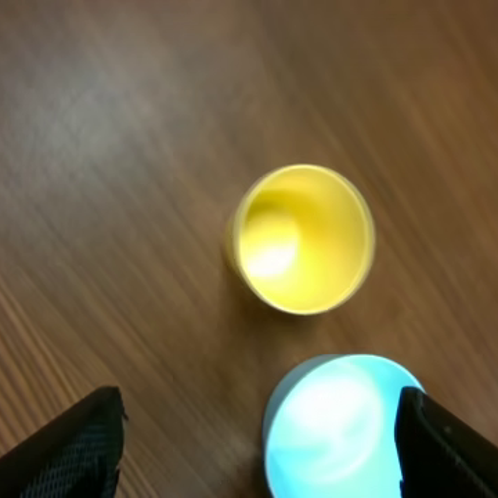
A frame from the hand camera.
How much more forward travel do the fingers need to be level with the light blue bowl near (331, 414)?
17.4 centimetres.
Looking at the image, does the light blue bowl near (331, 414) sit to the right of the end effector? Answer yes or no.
Yes.
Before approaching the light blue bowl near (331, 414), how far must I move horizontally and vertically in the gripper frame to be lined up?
5.1 centimetres to the right and 18.3 centimetres down.
